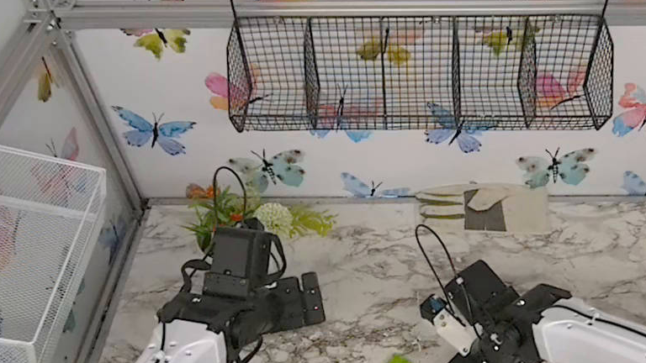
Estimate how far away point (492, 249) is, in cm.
116.2
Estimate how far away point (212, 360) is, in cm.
59.5
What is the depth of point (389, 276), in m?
1.123
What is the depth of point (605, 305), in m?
1.085
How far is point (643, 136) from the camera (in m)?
1.167
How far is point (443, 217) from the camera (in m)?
1.225
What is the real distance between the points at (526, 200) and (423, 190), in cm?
20.2
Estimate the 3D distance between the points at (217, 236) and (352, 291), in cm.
45.0
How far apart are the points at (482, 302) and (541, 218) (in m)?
0.501
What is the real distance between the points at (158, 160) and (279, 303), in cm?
57.8
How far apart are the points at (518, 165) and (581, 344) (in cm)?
65.3
